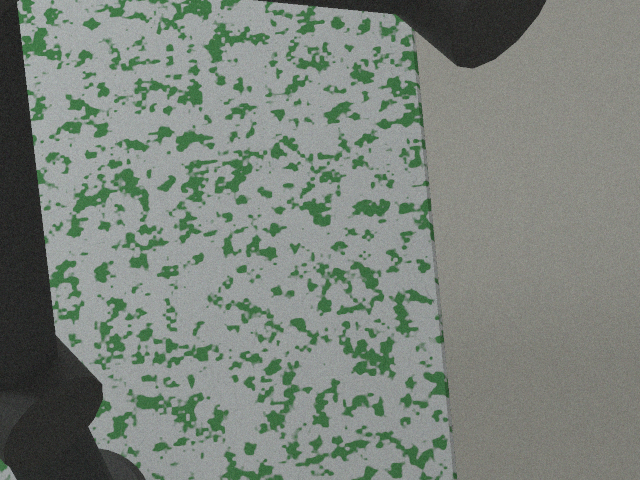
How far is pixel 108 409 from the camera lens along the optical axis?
120.2 centimetres

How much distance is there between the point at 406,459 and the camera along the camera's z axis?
116.7cm

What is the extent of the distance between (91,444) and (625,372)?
1.172 metres

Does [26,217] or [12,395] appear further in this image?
[12,395]

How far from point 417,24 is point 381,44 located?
49.2 cm

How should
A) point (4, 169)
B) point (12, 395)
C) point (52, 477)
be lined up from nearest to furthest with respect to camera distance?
point (4, 169) < point (12, 395) < point (52, 477)

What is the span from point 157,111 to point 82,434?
12.73 inches

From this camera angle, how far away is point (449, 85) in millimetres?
2347

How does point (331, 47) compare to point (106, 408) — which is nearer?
point (106, 408)

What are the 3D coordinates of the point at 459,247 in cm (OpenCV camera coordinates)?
(15.3, 0.8, 224.0)

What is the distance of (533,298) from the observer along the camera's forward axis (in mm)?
2199

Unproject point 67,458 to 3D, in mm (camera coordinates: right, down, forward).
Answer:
(-128, 110, 1033)

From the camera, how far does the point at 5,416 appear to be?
3.137 ft

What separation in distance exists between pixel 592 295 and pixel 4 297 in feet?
4.478

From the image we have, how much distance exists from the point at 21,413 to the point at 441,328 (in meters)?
0.332

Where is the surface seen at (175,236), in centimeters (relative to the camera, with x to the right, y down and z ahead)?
(-8.9, -0.2, 125.7)

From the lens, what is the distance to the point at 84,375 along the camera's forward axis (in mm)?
971

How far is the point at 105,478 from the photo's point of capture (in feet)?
3.574

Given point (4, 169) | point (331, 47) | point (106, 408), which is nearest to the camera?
point (4, 169)

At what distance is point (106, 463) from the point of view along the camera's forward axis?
1.146 m

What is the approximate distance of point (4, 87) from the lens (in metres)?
0.798

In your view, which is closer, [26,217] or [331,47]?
[26,217]

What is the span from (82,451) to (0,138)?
0.891 feet
